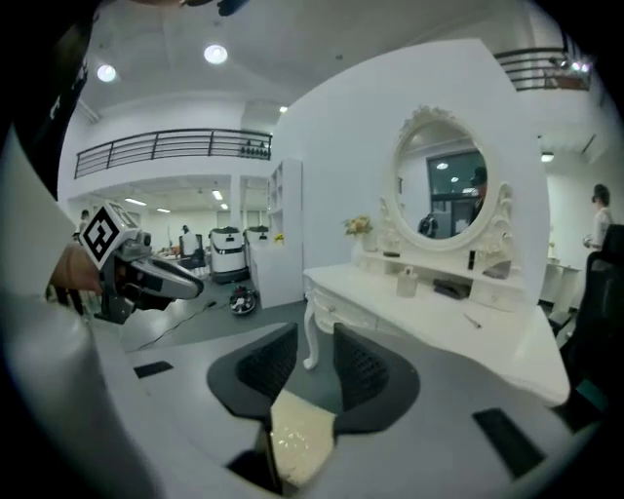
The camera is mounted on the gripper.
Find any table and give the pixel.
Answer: x=429, y=302
